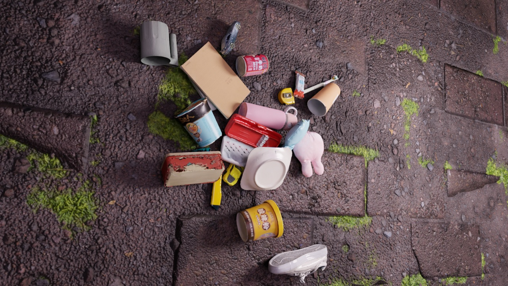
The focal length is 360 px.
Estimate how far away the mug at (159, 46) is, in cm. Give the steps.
Opposite edges: (158, 21), (158, 65)
Actual size parallel to the image plane ≈ 12.9 cm
Apparent size = 65 − 21 = 44 px
Distance from the camera = focal length × actual size / apparent size = 360 × 12.9 / 44 = 105.5 cm
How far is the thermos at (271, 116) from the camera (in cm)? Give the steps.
Opposite edges: (238, 113), (297, 118)
Actual size parallel to the image plane ≈ 19.7 cm
Apparent size = √((297 − 238)² + (118 − 113)²) = 59 px
Distance from the camera = focal length × actual size / apparent size = 360 × 19.7 / 59 = 120.2 cm
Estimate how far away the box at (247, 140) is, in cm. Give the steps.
Opposite edges: (227, 123), (277, 146)
Actual size parallel to the image plane ≈ 17.6 cm
Apparent size = √((277 − 227)² + (146 − 123)²) = 55 px
Distance from the camera = focal length × actual size / apparent size = 360 × 17.6 / 55 = 115.2 cm
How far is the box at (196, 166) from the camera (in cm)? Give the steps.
Opposite edges: (161, 171), (224, 165)
Actual size parallel to the image plane ≈ 17.9 cm
Apparent size = √((224 − 161)² + (171 − 165)²) = 63 px
Distance from the camera = focal length × actual size / apparent size = 360 × 17.9 / 63 = 102.3 cm
